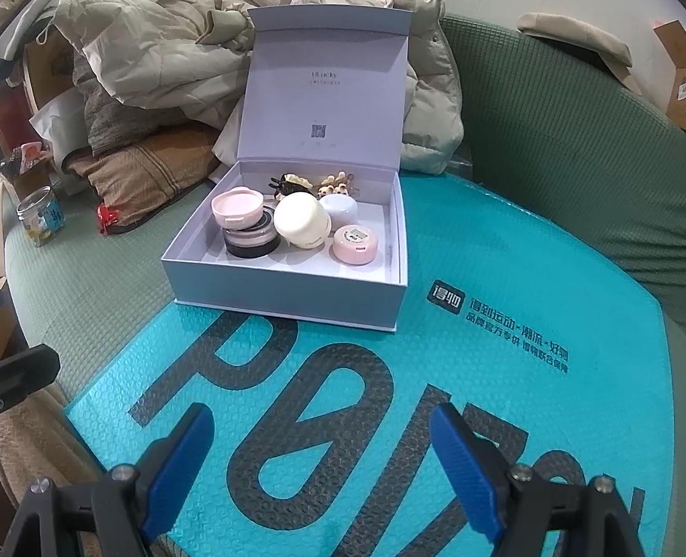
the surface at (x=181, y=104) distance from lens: 15.0 inches
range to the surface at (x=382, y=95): 14.9 inches
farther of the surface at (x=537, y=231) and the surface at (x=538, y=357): the surface at (x=537, y=231)
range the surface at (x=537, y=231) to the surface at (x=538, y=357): 9.9 inches
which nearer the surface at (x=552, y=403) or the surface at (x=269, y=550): the surface at (x=269, y=550)
